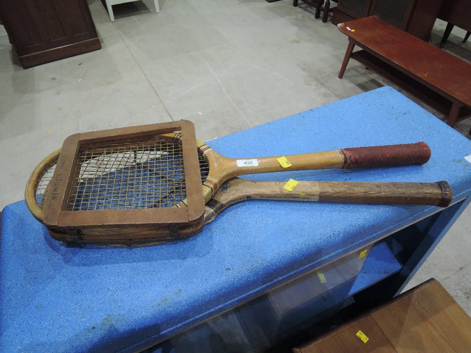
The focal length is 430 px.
Operator: How far from the wooden press frame at (125, 216) is the wrapped racquet handle at (333, 159)? Use a full sentence.
Robot: A string stretched from the wrapped racquet handle at (333, 159) to the wooden press frame at (125, 216) would measure 35.8 centimeters.
Operator: Estimate how far from the lens the leather grip wrap at (386, 155) is. Use a full sentence.
Robot: The distance between the lens and the leather grip wrap at (386, 155) is 75.4 centimeters.
Operator: How far is the wooden press frame at (125, 216) from where the picture was taken? Use a full sentence.
Robot: Seen from the camera, the wooden press frame at (125, 216) lies at a depth of 63.2 centimeters.
Operator: What depth does the camera see the wrapped racquet handle at (333, 159) at? Use a full sentence.
Robot: From the viewpoint of this photo, the wrapped racquet handle at (333, 159) is 73.9 centimeters away.
Operator: what depth is the spot at pixel (13, 232) at
Use a full sentence.
Robot: In camera coordinates, the spot at pixel (13, 232) has a depth of 70.8 centimeters.
Operator: Where along the depth axis is the spot at pixel (332, 160), counting from the camera? Use a full sentence.
Robot: From the viewpoint of this photo, the spot at pixel (332, 160) is 73.9 centimeters away.
Operator: Taking 100 centimeters as the threshold, is the spot at pixel (164, 240) beyond it from the camera? Reply YES or NO.
Robot: NO
Operator: please estimate depth for the spot at pixel (94, 145)
Use a full sentence.
Robot: The spot at pixel (94, 145) is at a depth of 73.9 centimeters.
